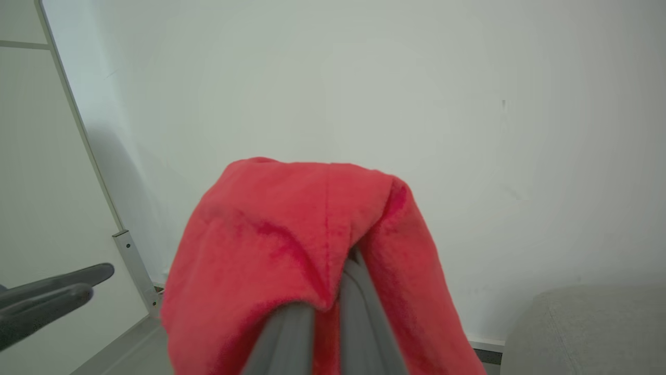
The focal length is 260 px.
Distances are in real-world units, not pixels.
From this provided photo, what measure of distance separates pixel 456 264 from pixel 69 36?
1.267m

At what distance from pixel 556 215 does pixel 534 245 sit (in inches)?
2.67

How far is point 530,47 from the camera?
14.63 inches

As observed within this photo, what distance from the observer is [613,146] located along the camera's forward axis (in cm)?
37.6

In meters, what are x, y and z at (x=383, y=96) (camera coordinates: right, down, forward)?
(0.093, -0.209, 0.476)

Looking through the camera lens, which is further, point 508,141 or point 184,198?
point 184,198

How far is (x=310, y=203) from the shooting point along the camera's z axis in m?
0.081

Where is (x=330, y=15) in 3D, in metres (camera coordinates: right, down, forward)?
(-0.004, -0.349, 0.457)

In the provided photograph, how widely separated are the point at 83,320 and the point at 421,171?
0.944m

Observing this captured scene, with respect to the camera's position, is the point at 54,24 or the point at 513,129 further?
the point at 54,24

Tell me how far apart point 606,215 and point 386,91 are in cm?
43.2

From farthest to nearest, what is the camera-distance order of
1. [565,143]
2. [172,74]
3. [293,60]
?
[172,74], [293,60], [565,143]

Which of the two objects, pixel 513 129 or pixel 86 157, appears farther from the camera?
pixel 86 157

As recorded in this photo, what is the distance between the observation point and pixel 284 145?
1.951 feet

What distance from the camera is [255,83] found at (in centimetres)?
56.3

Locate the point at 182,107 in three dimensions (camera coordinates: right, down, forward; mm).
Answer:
(-394, -266, 666)

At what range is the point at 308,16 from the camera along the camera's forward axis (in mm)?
471

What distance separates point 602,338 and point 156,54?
99.0cm

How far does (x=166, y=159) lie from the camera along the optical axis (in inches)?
30.15

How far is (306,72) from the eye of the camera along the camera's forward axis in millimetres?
513

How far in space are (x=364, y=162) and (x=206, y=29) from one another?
0.458m

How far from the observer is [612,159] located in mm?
383

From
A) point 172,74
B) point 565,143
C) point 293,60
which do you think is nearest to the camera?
point 565,143
